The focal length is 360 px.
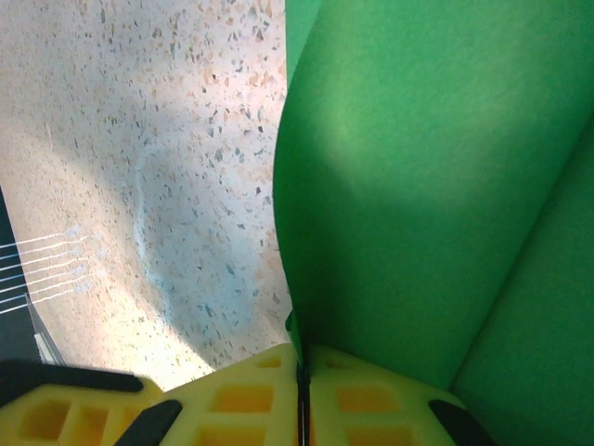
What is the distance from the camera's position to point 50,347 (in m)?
0.520

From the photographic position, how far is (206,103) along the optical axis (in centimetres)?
10.2

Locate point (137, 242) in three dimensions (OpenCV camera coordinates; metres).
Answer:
(-0.074, 0.007, 0.167)

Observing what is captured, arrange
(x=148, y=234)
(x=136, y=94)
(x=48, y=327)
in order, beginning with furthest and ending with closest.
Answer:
(x=48, y=327) > (x=148, y=234) > (x=136, y=94)

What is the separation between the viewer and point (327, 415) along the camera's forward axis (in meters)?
0.059

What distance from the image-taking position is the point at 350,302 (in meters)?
0.078

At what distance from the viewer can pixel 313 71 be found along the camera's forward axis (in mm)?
70

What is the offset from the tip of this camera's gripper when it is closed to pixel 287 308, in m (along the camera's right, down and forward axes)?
(-0.004, -0.013, 0.005)

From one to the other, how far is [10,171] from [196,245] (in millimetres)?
404

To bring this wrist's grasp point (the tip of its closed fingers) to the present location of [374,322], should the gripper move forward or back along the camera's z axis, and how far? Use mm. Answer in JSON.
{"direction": "back", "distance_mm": 18}

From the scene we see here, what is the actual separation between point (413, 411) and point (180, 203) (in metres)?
0.099

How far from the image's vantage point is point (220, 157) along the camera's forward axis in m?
0.104

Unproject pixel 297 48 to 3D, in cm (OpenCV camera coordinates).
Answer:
(0.0, -3.5, 7.2)

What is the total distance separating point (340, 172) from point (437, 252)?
0.024 meters

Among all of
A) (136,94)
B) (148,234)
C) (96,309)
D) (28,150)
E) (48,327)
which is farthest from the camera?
(48,327)

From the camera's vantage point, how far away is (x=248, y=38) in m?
0.084

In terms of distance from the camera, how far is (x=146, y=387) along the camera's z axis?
10.8cm

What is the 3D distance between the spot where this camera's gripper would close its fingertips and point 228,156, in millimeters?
58

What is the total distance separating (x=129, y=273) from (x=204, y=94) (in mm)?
121

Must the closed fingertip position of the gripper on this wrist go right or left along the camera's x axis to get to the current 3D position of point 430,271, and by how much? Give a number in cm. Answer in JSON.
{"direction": "right", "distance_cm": 2.2}

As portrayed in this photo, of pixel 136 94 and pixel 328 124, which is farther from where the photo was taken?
pixel 136 94

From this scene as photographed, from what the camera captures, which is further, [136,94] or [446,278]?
[136,94]

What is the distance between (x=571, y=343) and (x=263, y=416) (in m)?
0.047

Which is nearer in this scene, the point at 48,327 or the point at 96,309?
the point at 96,309

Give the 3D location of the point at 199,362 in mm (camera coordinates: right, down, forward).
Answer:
(-41, 56, 149)

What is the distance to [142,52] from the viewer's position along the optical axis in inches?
4.80

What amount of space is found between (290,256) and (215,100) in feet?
0.157
